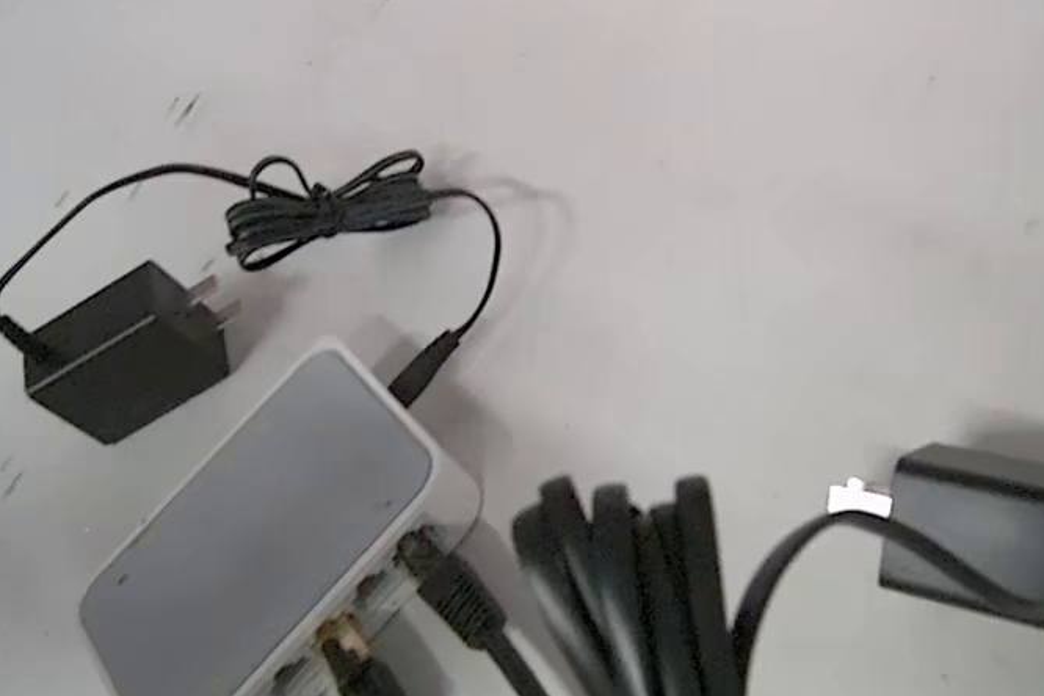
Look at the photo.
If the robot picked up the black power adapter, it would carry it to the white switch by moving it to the right in the frame.
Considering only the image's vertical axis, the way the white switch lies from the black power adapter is down.
